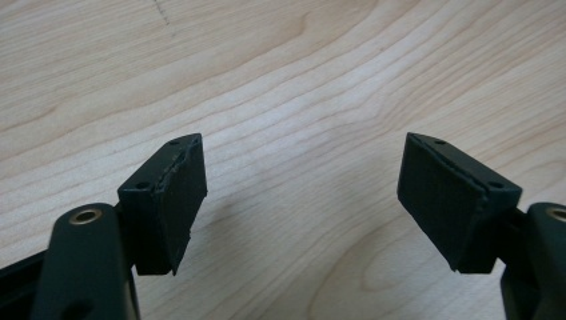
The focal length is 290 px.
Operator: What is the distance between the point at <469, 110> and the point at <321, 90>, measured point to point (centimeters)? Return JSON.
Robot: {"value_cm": 7.1}
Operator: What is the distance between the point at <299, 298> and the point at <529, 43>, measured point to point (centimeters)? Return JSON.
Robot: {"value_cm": 17.8}
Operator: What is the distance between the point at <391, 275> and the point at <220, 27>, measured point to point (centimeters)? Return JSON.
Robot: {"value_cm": 14.7}
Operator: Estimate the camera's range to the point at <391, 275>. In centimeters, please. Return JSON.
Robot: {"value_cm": 10.5}
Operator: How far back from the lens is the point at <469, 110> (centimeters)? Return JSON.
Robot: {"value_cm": 13.6}
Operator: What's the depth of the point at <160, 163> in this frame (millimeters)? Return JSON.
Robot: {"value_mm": 79}
